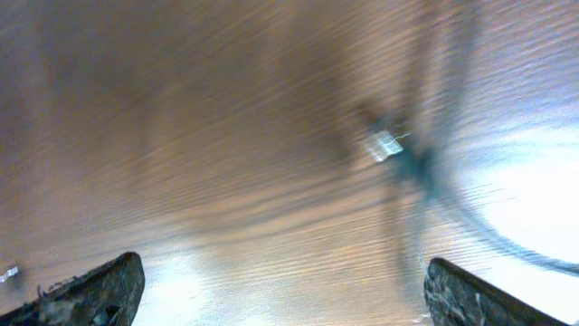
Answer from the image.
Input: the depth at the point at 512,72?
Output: The depth is 10.8 centimeters.
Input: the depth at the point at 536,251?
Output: The depth is 12.6 centimeters.
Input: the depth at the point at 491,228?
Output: The depth is 12.8 centimeters.
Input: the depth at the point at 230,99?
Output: The depth is 14.3 centimeters.
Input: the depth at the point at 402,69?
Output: The depth is 11.8 centimeters.
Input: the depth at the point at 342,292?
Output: The depth is 16.1 centimeters.
